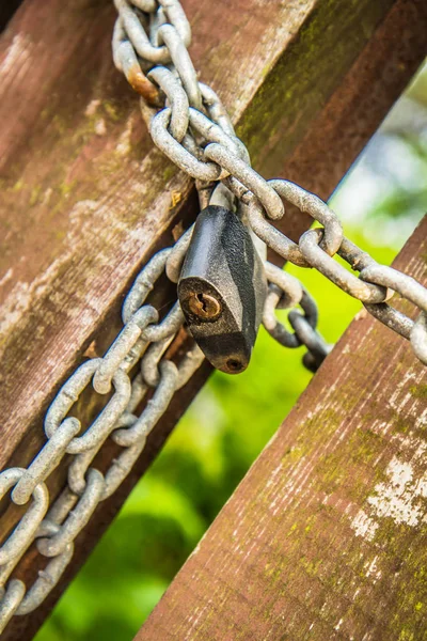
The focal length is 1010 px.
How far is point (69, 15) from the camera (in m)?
0.456
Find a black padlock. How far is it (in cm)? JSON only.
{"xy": [223, 288], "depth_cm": 38.7}
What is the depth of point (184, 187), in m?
0.425
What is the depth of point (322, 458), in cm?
40.2
